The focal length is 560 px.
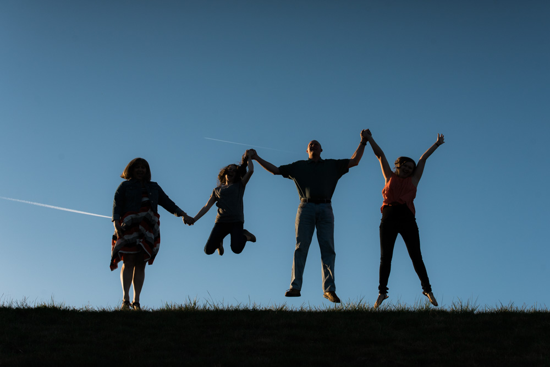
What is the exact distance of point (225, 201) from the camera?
9.99 metres

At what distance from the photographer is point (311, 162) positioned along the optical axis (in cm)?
944

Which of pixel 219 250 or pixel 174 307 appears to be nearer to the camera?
pixel 174 307

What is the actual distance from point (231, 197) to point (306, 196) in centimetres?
153

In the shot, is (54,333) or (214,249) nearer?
(54,333)

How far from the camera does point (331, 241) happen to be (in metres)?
8.97

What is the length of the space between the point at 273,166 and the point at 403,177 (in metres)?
2.24

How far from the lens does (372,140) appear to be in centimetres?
924

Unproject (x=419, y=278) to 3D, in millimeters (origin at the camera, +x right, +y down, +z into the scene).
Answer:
(2283, 1490, 8781)

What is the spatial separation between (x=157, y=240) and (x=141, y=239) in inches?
12.0

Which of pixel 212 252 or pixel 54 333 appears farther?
pixel 212 252

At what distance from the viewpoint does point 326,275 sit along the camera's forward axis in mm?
8859

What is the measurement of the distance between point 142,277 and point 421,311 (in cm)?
436

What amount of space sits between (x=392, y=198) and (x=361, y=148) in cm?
111

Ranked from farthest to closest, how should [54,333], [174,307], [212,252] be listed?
[212,252]
[174,307]
[54,333]

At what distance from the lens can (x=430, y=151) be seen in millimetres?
9258

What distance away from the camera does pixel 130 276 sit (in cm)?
892

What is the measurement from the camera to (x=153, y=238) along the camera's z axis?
908 cm

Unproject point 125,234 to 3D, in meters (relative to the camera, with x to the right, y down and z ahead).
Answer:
(-2.40, 0.81, 8.95)

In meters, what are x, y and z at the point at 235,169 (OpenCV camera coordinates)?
(-0.72, -0.26, 10.23)

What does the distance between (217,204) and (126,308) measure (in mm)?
2528

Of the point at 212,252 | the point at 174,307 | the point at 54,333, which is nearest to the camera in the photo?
the point at 54,333

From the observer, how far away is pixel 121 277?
29.2 feet
